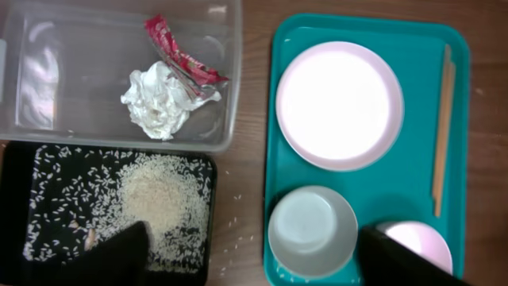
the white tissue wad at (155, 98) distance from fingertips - 274 mm
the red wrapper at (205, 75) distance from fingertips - 286 mm
